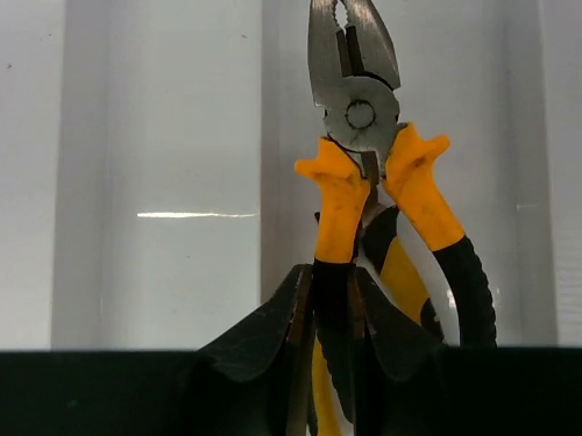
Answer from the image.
Does the ray from the fingers go within 0.018 m of the orange-handled pliers? Return a boolean.
false
